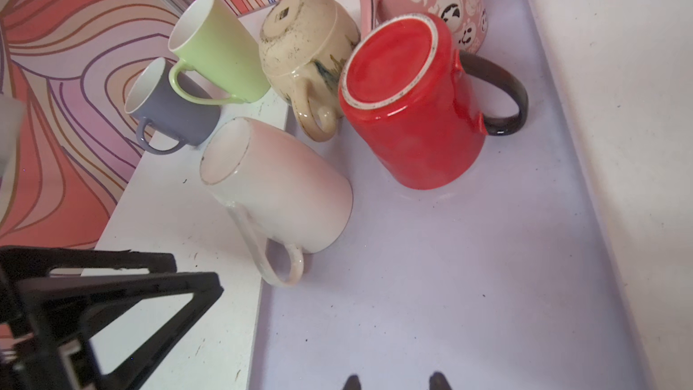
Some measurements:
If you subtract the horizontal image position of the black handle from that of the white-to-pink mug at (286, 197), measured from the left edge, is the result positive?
No.
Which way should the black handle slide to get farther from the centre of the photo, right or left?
Right.
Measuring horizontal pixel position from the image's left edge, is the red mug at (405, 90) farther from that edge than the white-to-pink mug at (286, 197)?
Yes.
